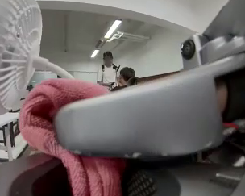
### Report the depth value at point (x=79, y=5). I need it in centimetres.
Somewhere near 133.0 centimetres.

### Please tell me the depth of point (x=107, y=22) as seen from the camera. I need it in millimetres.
About 3776 millimetres.

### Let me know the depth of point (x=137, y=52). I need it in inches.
Roughly 186.5 inches from the viewpoint.

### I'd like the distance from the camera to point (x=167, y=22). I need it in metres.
Somewhere near 1.955 metres.

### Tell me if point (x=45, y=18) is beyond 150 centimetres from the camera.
Yep

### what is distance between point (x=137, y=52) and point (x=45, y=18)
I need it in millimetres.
Close to 3636 millimetres.

